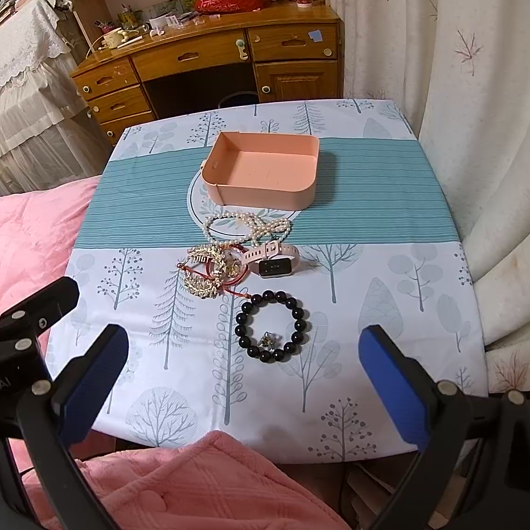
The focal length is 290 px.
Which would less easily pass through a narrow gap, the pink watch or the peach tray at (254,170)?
the peach tray
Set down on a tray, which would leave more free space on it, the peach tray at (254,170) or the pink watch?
the pink watch
